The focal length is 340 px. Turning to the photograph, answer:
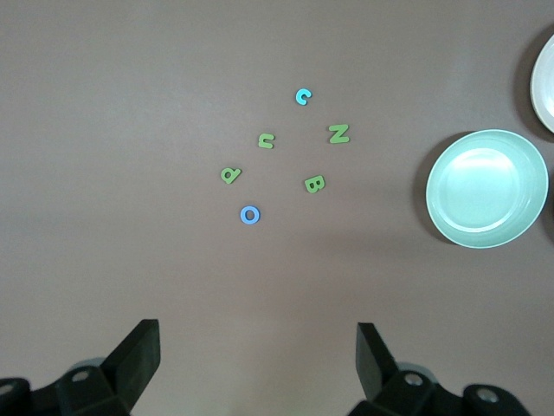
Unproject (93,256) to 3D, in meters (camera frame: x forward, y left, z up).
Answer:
(0.618, 0.344, -0.082)

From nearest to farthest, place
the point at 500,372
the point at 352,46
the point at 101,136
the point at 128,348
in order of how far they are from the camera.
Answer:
the point at 128,348 → the point at 352,46 → the point at 101,136 → the point at 500,372

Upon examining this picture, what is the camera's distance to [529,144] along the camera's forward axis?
1.745 ft

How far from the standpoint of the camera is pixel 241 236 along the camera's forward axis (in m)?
0.602

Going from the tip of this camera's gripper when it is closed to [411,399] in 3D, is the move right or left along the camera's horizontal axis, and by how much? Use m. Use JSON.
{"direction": "right", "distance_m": 0.048}

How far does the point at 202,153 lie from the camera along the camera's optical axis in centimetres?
57.8

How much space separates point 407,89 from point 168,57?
15.62 inches

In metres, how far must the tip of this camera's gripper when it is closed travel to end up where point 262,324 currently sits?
0.493

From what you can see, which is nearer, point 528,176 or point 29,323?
point 528,176

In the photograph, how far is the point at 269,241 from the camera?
60.3cm

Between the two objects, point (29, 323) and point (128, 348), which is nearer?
point (128, 348)

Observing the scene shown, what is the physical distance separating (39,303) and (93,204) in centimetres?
23.2

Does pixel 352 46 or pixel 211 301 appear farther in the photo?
pixel 211 301

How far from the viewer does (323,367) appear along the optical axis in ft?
2.116

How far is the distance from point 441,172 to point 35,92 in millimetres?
702

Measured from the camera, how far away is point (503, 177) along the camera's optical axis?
564 mm

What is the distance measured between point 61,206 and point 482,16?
776 millimetres

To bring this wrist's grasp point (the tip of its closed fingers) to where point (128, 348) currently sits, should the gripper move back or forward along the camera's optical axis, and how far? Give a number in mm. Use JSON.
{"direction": "back", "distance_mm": 42}

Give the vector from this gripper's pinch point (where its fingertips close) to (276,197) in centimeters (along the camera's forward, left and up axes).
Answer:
(42.3, -0.5, 8.8)

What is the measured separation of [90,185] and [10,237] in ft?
0.617

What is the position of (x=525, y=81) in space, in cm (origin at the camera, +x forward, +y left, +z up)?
(53.9, -39.9, 21.2)

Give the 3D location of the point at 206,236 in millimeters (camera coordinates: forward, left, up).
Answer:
(604, 132, -44)

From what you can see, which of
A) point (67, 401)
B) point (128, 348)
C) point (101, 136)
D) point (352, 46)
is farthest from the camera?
point (101, 136)

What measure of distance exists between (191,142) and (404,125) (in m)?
0.361

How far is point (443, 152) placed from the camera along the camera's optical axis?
0.563m

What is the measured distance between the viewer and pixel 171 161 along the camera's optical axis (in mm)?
582

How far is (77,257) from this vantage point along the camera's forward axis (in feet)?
2.032
